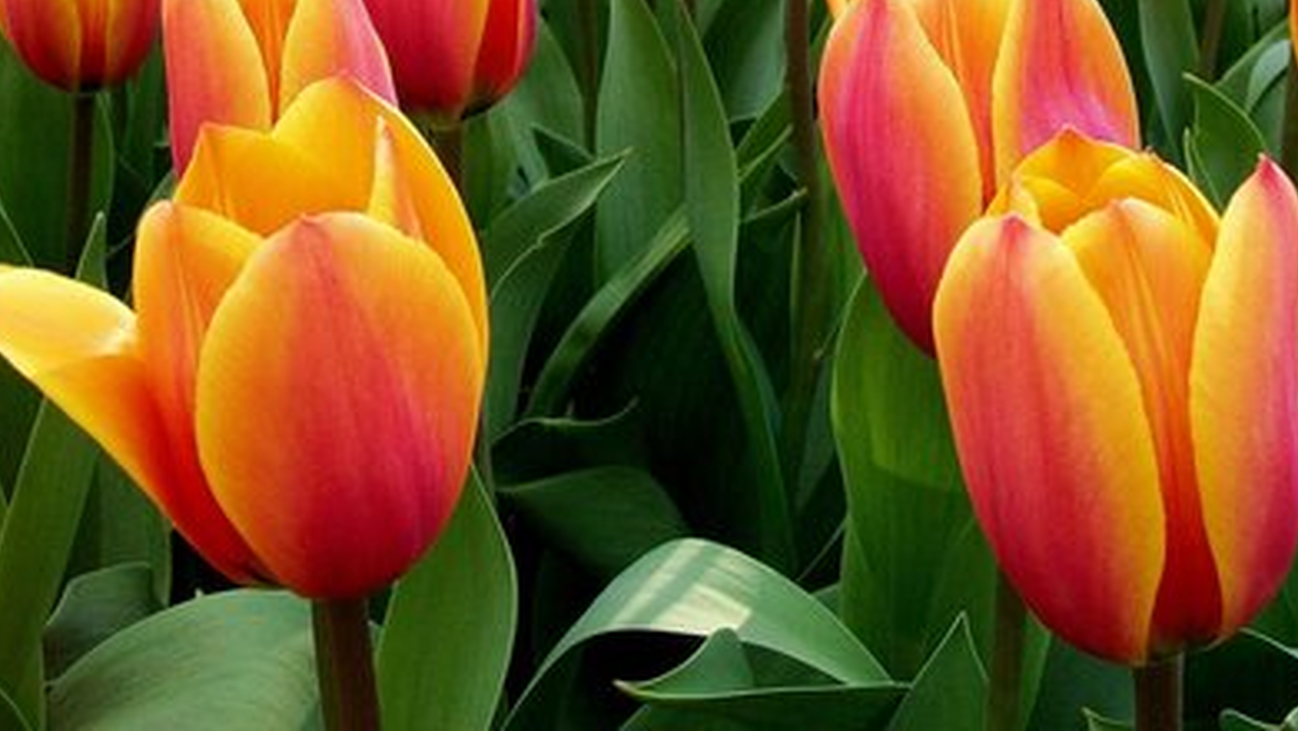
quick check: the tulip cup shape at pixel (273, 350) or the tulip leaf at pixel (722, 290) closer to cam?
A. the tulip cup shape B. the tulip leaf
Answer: A
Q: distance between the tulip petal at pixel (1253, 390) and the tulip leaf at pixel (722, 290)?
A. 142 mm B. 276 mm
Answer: B
